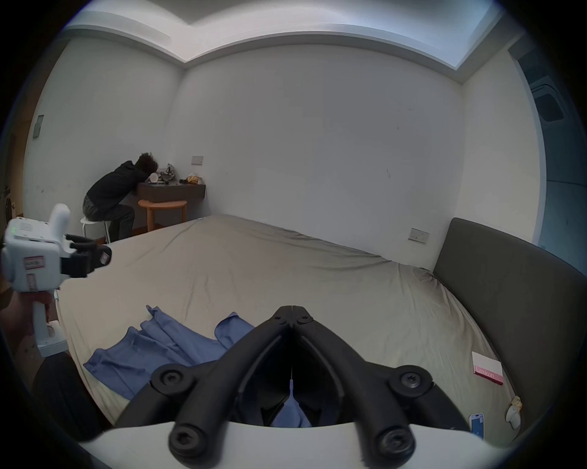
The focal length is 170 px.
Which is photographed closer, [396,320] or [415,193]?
[396,320]

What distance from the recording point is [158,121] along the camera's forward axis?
142.2 cm

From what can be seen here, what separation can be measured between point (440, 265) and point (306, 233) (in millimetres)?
1147

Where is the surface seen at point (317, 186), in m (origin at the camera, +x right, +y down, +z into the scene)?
(0.187, -0.372, 1.303)

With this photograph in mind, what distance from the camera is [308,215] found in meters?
1.375

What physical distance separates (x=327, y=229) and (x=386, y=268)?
54.1 centimetres

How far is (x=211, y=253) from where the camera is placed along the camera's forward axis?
80.7 centimetres

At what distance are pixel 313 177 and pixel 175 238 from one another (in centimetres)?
105.6

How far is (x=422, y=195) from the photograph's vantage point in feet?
3.567

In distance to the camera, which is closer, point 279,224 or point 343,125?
point 343,125

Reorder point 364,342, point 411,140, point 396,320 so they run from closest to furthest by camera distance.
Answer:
1. point 364,342
2. point 396,320
3. point 411,140

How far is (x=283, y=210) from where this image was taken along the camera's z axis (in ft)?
4.663

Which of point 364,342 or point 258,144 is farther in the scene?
point 258,144

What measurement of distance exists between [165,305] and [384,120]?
1679 mm

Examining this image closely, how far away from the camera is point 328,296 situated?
0.668 m

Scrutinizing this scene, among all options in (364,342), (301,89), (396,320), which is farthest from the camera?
(301,89)

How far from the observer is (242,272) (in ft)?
2.354

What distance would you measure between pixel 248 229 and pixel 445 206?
5.227 feet

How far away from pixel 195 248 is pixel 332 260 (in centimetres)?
78.1

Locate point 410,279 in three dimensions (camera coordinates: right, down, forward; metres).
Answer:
(0.768, 0.296, 0.948)

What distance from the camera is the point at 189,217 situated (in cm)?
174.3

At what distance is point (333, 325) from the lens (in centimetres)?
51.7

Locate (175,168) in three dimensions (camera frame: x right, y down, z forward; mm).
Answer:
(-1390, -781, 1653)
